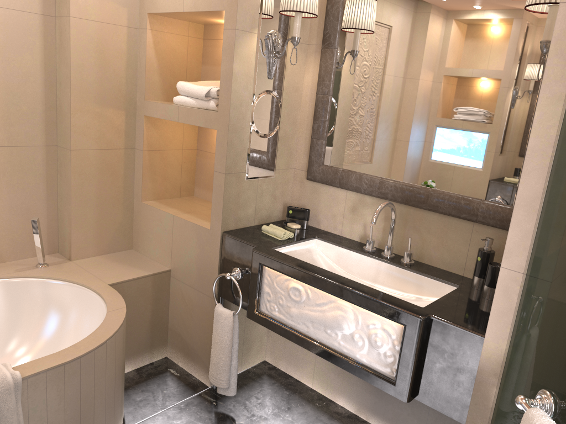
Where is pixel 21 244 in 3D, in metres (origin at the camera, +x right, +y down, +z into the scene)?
(-1.37, 0.17, 2.57)

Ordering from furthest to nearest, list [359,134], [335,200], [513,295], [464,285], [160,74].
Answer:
[160,74] > [335,200] > [359,134] > [464,285] > [513,295]

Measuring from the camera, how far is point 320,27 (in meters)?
2.43

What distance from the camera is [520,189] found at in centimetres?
120

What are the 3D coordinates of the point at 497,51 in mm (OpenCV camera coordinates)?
(822, -617, 1876)

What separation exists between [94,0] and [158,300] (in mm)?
1556

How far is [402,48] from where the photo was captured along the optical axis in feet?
7.00

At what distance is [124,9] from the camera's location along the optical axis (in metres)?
2.52

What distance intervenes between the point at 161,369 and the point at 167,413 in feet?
1.23

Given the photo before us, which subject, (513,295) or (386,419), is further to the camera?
(386,419)

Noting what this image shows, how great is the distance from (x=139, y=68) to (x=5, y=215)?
1027mm

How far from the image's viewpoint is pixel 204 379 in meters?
2.58

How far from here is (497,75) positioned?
189 centimetres

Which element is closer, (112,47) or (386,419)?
(386,419)

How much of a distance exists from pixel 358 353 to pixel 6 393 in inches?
47.5

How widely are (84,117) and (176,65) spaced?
585mm

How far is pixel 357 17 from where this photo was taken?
226 cm

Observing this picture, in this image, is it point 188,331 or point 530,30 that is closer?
point 530,30

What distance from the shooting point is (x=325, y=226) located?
255cm

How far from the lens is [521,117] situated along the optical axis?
1.85 metres

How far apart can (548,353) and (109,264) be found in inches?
95.0

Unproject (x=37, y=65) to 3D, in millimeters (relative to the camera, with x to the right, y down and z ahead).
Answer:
(-1209, -724, 2418)

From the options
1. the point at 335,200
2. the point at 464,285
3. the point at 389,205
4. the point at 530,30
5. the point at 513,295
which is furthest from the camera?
the point at 335,200
